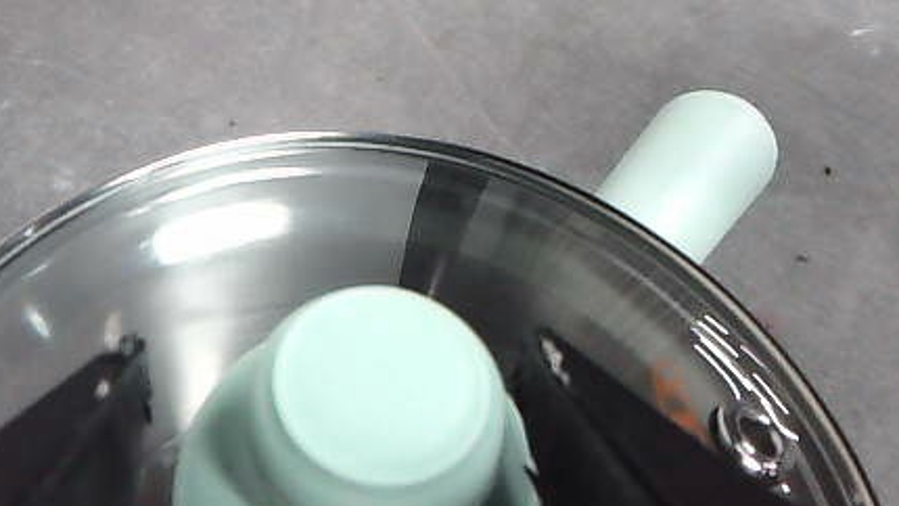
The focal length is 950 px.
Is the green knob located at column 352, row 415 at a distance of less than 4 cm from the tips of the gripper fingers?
yes
